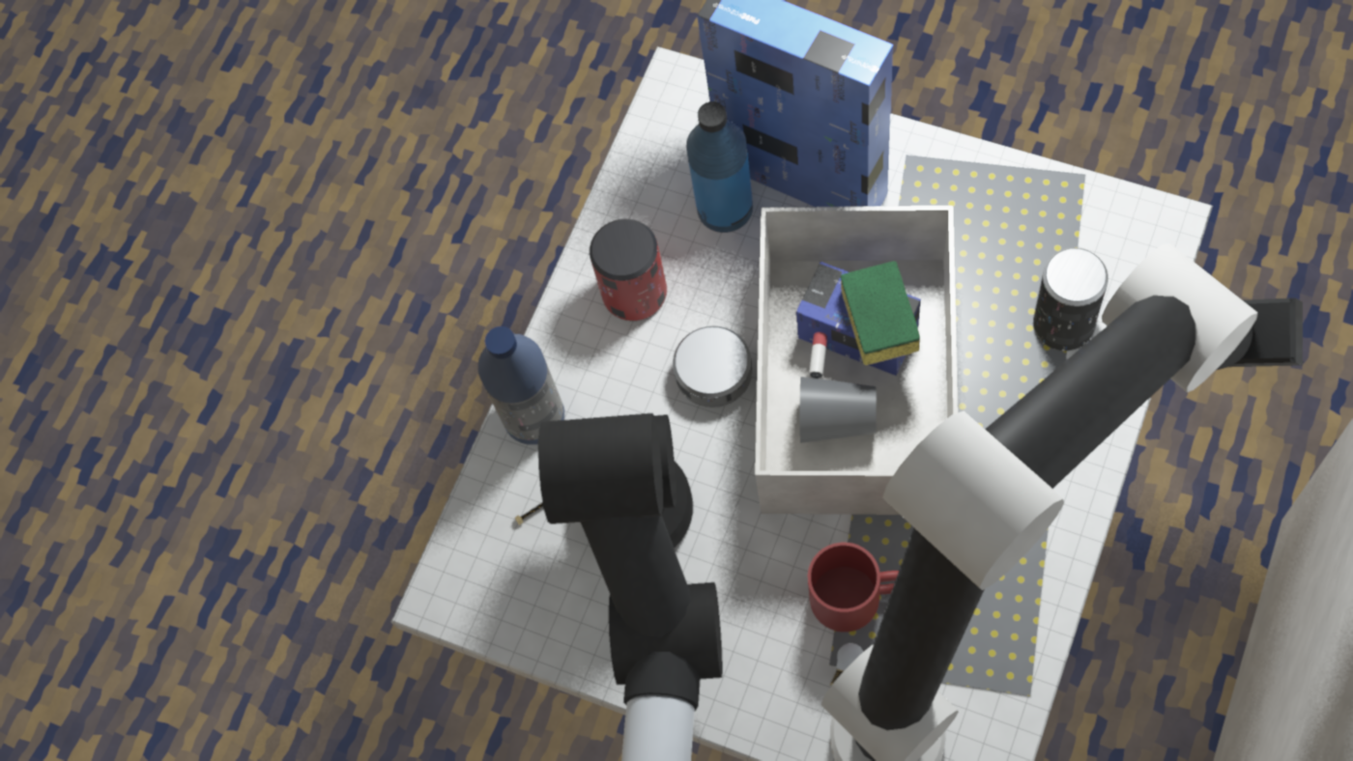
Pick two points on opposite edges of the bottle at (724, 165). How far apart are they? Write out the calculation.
True size ≈ 6.2 cm
Edge pixels: (690, 170), (748, 163)
Size in pixels = √((748 - 690)² + (170 - 163)²) = 58 px
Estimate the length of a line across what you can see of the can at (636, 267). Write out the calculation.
True size ≈ 7.1 cm
Edge pixels: (596, 277), (661, 261)
Size in pixels = √((661 - 596)² + (277 - 261)²) = 67 px
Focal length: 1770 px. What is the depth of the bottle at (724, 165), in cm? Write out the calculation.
Depth = focal length × true size / size in pixels = 1770 × 6.2 / 58 = 189.2 cm
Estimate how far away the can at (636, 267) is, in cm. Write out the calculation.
Depth = focal length × true size / size in pixels = 1770 × 7.1 / 67 = 187.6 cm
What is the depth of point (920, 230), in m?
1.890
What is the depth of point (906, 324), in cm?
181.4
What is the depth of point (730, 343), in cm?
190.4
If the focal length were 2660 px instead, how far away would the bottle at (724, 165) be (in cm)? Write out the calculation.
Depth = focal length × true size / size in pixels = 2660 × 6.2 / 58 = 284.3 cm
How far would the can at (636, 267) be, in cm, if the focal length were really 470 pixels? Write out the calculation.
Depth = focal length × true size / size in pixels = 470 × 7.1 / 67 = 49.8 cm
